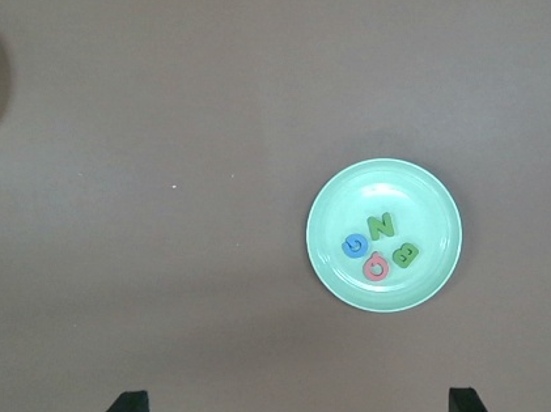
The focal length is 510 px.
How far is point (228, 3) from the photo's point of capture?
684 mm

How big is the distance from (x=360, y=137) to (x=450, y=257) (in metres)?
0.195

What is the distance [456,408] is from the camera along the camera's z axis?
133 mm

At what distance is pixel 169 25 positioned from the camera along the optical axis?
0.700m

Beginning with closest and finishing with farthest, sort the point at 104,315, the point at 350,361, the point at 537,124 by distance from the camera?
1. the point at 537,124
2. the point at 350,361
3. the point at 104,315

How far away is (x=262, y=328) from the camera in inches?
27.50

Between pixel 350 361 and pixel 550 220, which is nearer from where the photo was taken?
pixel 550 220

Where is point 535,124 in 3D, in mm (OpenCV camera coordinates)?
(335, -105, 619)

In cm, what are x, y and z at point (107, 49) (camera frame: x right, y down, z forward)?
(-22.5, -21.3, 71.7)

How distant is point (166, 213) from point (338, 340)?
0.291 m

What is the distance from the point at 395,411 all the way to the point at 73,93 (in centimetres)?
62.0

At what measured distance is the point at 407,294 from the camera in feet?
2.116

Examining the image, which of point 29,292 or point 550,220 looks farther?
point 29,292

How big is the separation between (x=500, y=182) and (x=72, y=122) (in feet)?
1.918

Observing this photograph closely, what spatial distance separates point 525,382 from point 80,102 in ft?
2.340

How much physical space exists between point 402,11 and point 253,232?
351 millimetres

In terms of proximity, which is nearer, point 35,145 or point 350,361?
point 350,361

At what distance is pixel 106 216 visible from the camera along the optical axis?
2.395 feet

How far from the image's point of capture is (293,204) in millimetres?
682

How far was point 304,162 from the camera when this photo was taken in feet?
2.220

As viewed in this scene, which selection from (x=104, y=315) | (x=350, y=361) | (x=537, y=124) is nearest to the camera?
(x=537, y=124)

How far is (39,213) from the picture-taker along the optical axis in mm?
747

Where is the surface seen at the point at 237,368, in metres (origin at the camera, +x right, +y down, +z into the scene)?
(-0.051, 0.225, 0.707)
